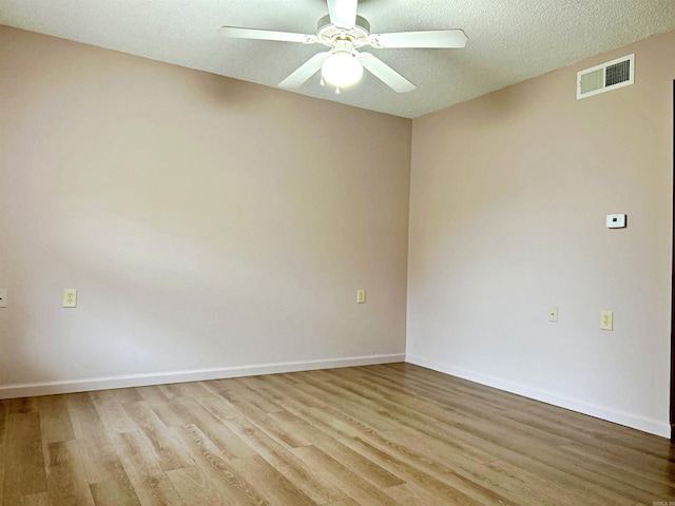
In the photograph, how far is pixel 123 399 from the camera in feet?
10.1

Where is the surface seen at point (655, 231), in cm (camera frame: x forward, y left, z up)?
(278, -182, 12)

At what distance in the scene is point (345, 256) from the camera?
14.1ft

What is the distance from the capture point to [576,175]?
322cm

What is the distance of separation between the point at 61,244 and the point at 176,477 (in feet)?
6.24

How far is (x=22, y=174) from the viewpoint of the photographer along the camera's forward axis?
307cm

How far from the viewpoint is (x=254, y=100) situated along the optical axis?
3.89 m

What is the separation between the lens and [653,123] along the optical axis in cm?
282

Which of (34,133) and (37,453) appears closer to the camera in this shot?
(37,453)

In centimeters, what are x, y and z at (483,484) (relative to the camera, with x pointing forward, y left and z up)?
(204, -61, -97)

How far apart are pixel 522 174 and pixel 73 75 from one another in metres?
3.20

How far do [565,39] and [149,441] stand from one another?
3.23 metres

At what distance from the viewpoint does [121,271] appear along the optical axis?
3361 millimetres

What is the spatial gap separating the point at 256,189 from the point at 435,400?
209 centimetres

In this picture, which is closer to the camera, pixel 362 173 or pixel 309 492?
pixel 309 492

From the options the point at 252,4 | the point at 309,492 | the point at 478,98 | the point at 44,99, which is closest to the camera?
the point at 309,492

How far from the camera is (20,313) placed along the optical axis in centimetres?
305

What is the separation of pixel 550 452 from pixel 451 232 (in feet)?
7.00

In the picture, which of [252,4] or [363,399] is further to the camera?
[363,399]

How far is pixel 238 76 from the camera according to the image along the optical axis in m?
3.73

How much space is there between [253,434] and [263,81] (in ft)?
8.63

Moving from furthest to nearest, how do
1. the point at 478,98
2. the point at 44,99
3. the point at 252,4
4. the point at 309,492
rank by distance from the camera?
the point at 478,98
the point at 44,99
the point at 252,4
the point at 309,492

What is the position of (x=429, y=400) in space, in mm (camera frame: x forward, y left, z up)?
(3309, -628, -1001)
